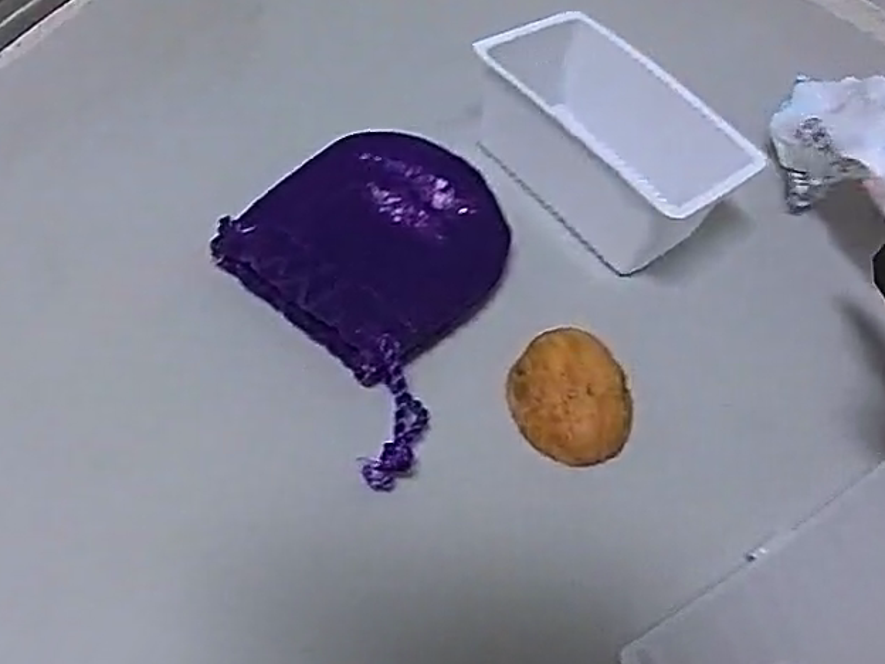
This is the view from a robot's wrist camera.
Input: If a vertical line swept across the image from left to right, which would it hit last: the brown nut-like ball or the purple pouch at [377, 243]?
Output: The brown nut-like ball
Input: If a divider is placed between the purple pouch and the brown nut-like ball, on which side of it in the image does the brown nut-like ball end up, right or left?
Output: Right
